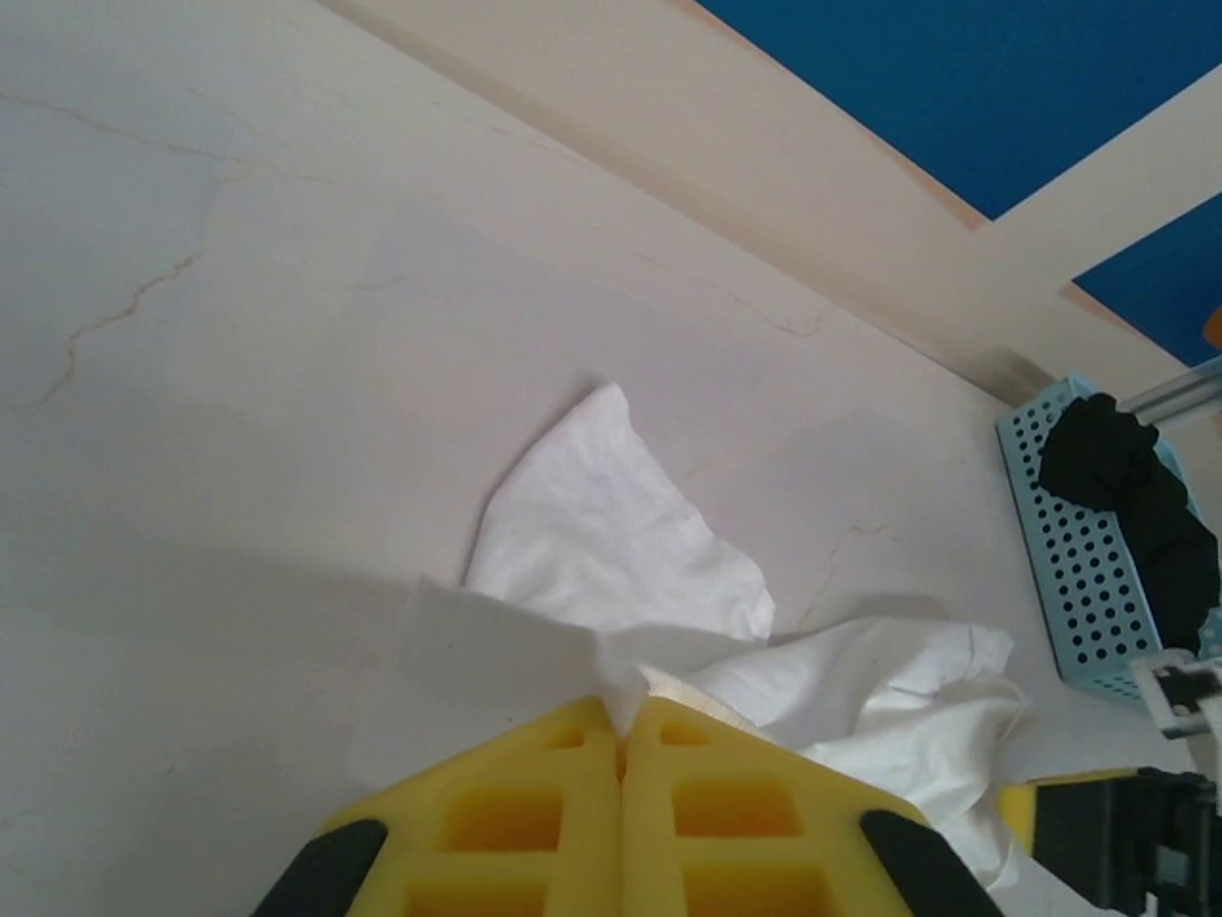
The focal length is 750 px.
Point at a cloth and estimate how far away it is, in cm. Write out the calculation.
Location: (592, 543)
Opposite edges: (505, 486), (985, 791)
Apparent span = sqrt((985 - 505)**2 + (791 - 486)**2) = 569 px
Physical span ~ 31.5 cm
Depth = focal length * physical span / apparent span = 750 * 31.5 / 569 = 41.5 cm
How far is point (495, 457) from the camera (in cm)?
38.3
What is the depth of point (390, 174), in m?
0.42
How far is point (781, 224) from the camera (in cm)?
61.2
